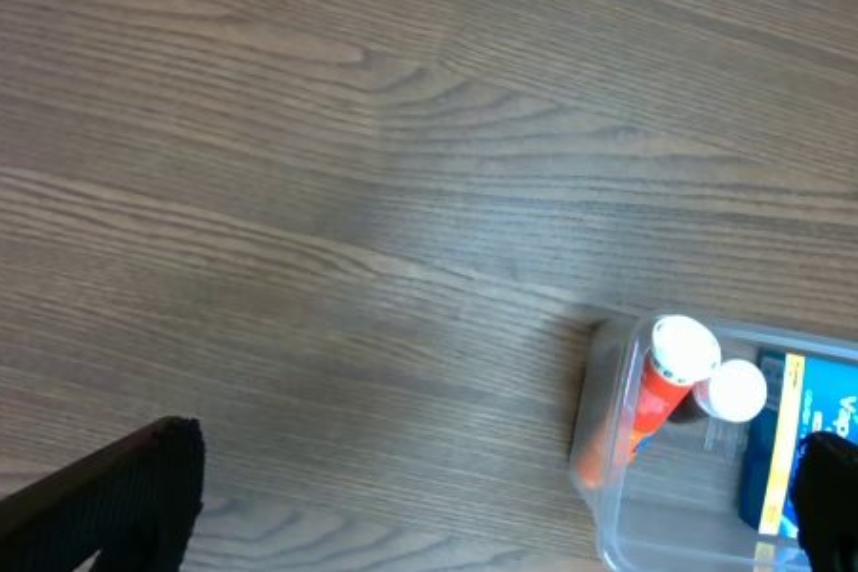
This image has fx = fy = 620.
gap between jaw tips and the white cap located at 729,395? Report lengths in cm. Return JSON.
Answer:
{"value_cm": 23}
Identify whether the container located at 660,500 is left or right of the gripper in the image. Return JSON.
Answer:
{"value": "right"}
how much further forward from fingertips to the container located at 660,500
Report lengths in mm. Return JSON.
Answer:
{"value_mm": 215}
